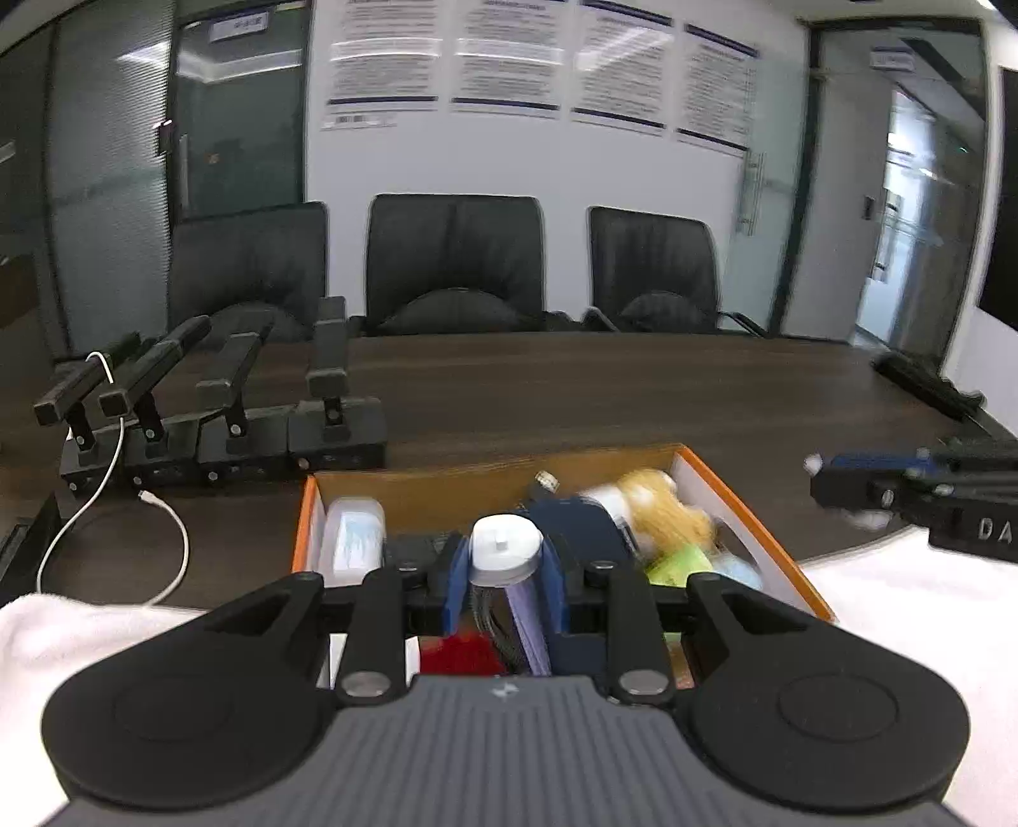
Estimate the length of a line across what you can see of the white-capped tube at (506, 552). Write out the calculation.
Physical size: about 2.2 cm
Opposite edges: (506, 514), (506, 588)
Apparent size = 588 - 514 = 74 px
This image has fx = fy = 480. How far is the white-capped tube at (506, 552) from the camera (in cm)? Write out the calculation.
Distance from the camera = focal length * physical size / apparent size = 480 * 2.2 / 74 = 14.3 cm
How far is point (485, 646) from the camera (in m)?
0.258
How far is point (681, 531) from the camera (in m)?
0.342
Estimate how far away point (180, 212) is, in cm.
207.5
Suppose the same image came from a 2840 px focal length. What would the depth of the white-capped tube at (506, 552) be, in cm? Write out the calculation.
Distance from the camera = focal length * physical size / apparent size = 2840 * 2.2 / 74 = 84.4 cm
